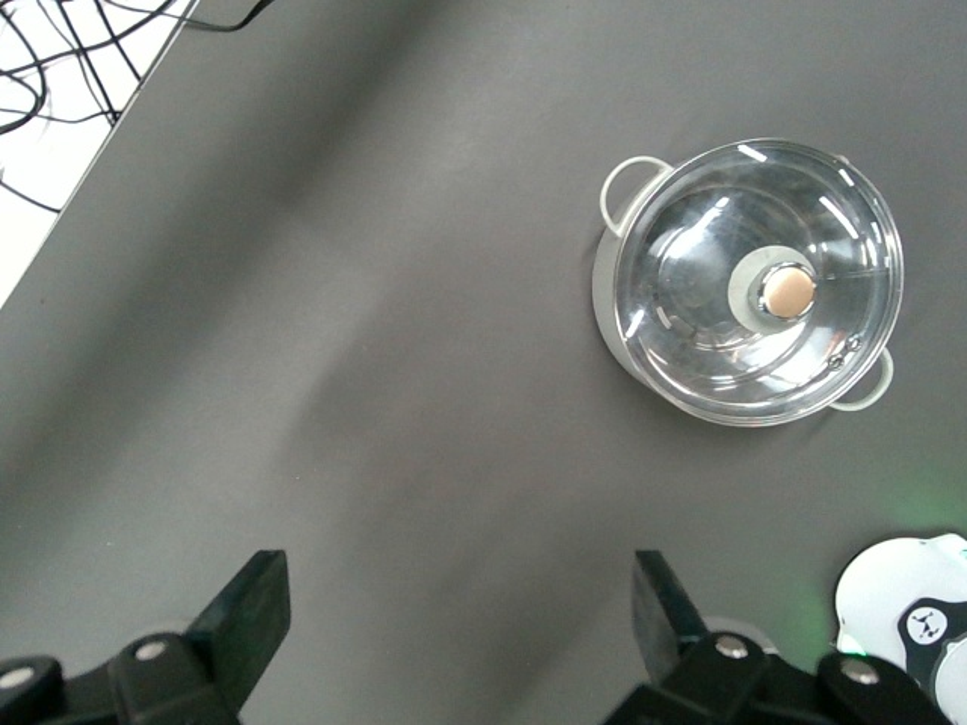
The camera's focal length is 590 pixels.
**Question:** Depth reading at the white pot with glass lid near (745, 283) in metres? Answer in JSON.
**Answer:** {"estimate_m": 0.450}

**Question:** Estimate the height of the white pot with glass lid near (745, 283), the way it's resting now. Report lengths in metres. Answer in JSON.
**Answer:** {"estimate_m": 0.189}

